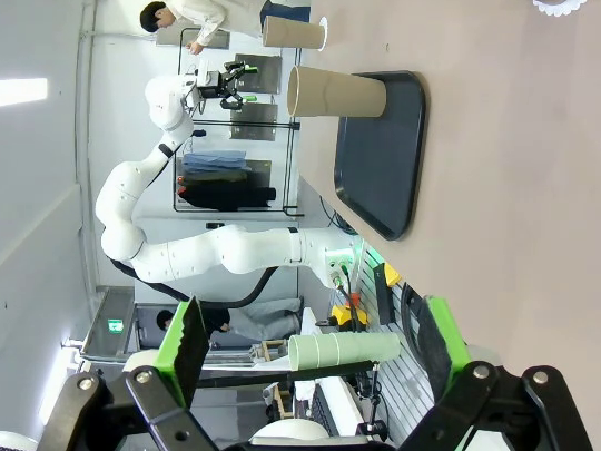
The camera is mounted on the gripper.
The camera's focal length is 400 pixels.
Set the gripper width for the cup at [317, 92]: how wide is it?
Answer:
7.0 centimeters
